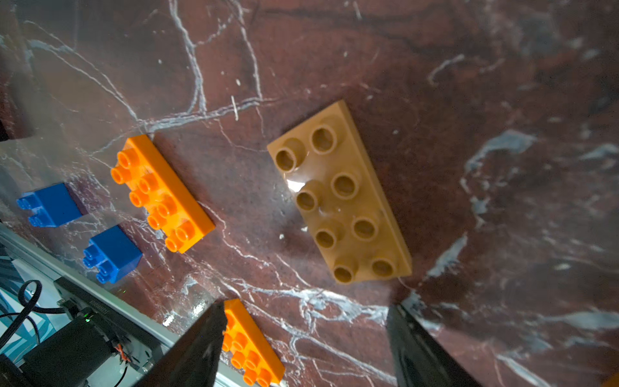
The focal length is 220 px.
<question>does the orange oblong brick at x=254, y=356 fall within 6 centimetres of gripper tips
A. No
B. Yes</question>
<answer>A.</answer>
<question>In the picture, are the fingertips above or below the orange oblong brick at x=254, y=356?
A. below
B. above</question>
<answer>B.</answer>
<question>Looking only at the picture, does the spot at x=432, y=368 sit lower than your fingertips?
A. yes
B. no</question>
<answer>A.</answer>
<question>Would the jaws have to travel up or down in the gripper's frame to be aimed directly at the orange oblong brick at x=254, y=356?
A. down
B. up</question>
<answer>A.</answer>
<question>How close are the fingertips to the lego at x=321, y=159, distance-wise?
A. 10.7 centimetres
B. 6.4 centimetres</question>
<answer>B.</answer>
